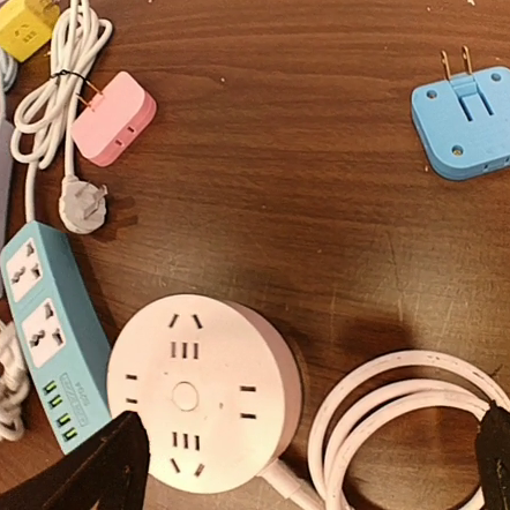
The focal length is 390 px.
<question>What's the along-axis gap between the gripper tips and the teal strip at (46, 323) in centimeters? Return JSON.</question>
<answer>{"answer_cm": 9.9}</answer>
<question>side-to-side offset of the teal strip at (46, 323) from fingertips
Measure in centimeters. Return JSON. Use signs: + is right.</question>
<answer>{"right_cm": -16.4}</answer>
